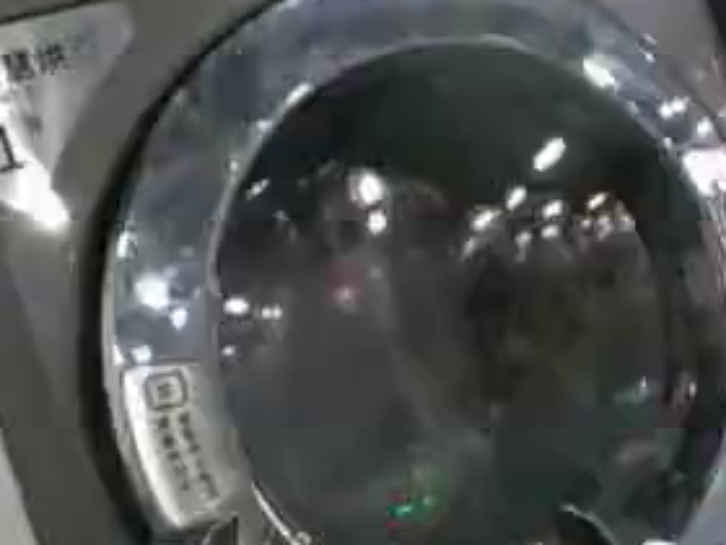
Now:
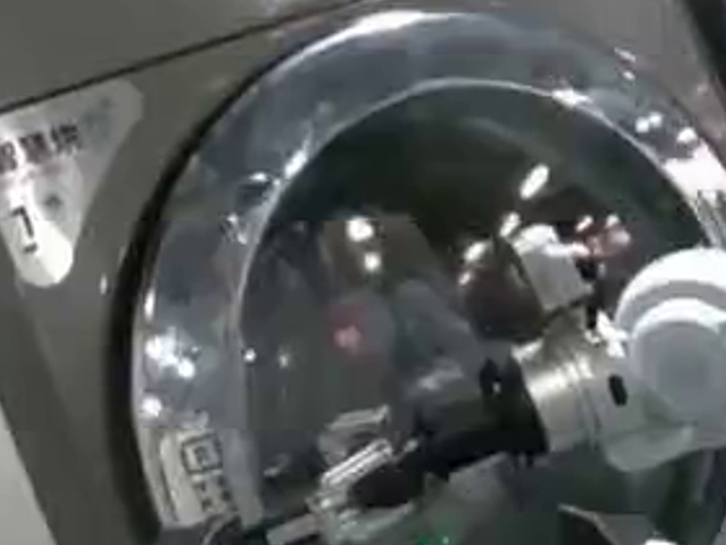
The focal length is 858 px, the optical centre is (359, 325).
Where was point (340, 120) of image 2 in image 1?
[335, 68]
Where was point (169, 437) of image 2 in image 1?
[132, 372]
